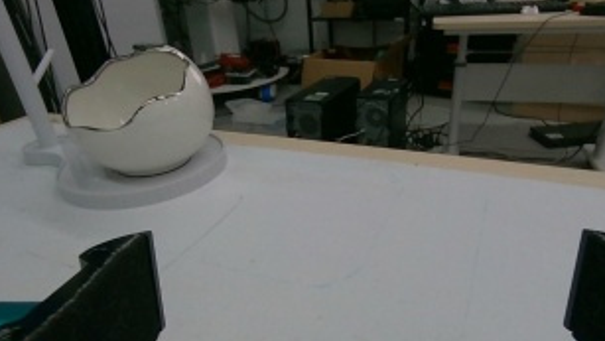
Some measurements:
What distance is the white bowl near (x=125, y=136) from the camera at? ~0.357 m
Can I get the width of the white bowl near (x=125, y=136)? ~0.125 m
